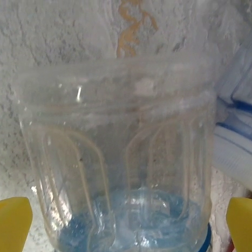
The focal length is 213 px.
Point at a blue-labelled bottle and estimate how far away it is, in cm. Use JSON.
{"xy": [118, 162], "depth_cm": 11.5}
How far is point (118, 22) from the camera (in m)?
0.097
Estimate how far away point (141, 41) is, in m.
0.102
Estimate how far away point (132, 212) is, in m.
0.112
